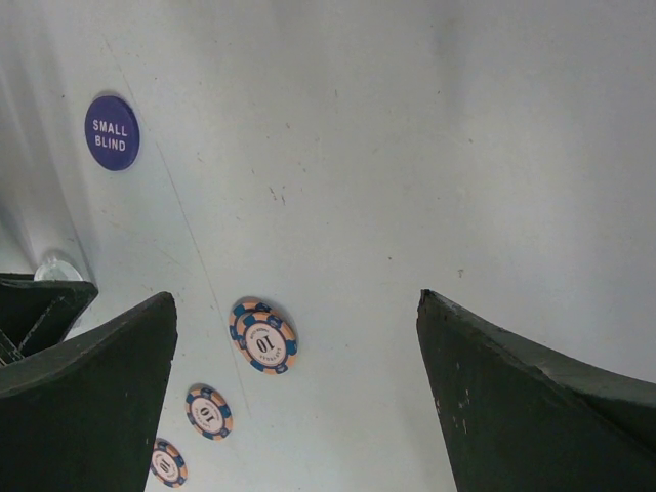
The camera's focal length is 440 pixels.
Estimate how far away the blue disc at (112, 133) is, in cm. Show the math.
Actual span ≈ 4.8 cm
Opposite edges: (105, 95), (119, 169)
Apparent span = √((119 − 105)² + (169 − 95)²) = 75 px
Depth = focal length × actual span / apparent span = 440 × 4.8 / 75 = 28.2 cm
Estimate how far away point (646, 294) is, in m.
0.17
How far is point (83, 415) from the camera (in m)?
0.08
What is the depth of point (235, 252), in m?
0.27
